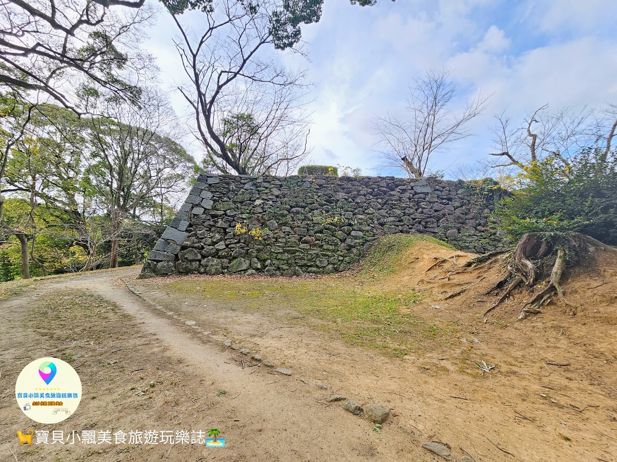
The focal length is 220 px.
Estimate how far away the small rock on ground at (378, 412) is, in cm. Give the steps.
Edges: (363, 413), (389, 413)
True size ≈ 18.6 cm
Apparent size = 389 - 363 = 26 px
Depth = focal length * true size / apparent size = 220 * 18.6 / 26 = 157.4 cm
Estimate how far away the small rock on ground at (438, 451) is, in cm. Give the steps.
Edges: (422, 443), (451, 458)
True size ≈ 19.6 cm
Apparent size = sqrt((451 - 422)^2 + (458 - 443)^2) = 33 px
Depth = focal length * true size / apparent size = 220 * 19.6 / 33 = 130.7 cm
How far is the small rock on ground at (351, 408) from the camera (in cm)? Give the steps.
Edges: (344, 403), (362, 412)
True size ≈ 14.5 cm
Apparent size = sqrt((362 - 344)^2 + (412 - 403)^2) = 20 px
Depth = focal length * true size / apparent size = 220 * 14.5 / 20 = 159.5 cm
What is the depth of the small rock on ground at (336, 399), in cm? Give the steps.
Edges: (325, 400), (345, 397)
True size ≈ 16.0 cm
Apparent size = sqrt((345 - 325)^2 + (400 - 397)^2) = 20 px
Depth = focal length * true size / apparent size = 220 * 16.0 / 20 = 176.0 cm
